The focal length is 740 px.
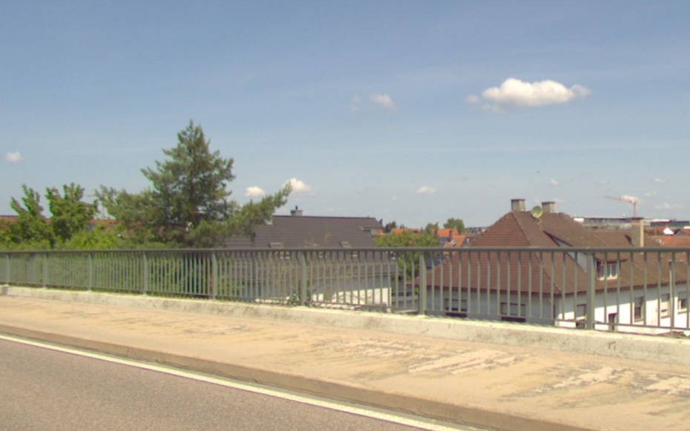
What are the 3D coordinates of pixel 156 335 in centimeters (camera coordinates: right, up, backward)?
(-259, -164, -1073)

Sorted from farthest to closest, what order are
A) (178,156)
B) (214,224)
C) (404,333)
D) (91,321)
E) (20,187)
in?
(20,187)
(214,224)
(178,156)
(91,321)
(404,333)

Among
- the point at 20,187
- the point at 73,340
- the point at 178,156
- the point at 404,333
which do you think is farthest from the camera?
the point at 20,187

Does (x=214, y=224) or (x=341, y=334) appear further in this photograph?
(x=214, y=224)

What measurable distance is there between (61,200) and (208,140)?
712 inches

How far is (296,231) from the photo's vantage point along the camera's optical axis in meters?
52.0

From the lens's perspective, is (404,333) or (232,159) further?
(232,159)

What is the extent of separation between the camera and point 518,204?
39.7 metres

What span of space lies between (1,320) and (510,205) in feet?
99.1

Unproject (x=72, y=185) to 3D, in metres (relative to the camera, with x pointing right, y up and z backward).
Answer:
(-12.86, 1.35, -37.27)

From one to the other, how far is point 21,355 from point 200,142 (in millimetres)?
10690

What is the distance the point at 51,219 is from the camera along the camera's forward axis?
33402 mm

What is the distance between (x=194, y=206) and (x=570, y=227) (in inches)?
1027

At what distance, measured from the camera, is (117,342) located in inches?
406

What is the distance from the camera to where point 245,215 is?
22.2 m

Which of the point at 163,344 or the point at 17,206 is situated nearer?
the point at 163,344

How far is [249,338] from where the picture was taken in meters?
10.0

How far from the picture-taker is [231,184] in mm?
21779

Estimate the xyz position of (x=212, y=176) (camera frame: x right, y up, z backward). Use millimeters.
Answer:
(-3649, 1042, -21450)

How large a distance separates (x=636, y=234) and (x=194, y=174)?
3148cm

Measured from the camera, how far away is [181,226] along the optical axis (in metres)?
22.0

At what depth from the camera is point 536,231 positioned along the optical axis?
38550 mm

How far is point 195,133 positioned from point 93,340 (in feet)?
34.0
